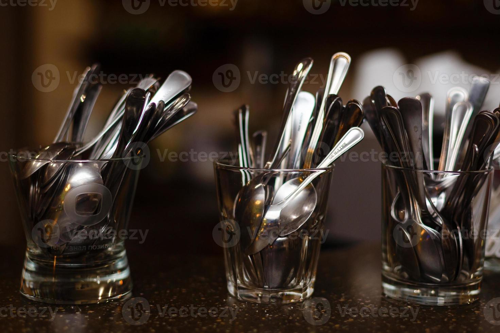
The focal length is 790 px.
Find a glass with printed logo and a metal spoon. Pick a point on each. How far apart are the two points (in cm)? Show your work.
Glass with printed logo: pixel (75, 226), depth ≈ 50.7 cm
Metal spoon: pixel (412, 204), depth ≈ 53.0 cm
Difference in the image plane ≈ 22.1 cm
Depth difference = 53.0 − 50.7 = 2.3 cm
Total distance = √(difference in the image plane² + depth difference²) = √(22.1² + 2.3²) = 22.2 cm
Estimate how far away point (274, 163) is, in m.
0.563
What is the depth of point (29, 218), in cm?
51.8
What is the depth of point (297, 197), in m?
0.513
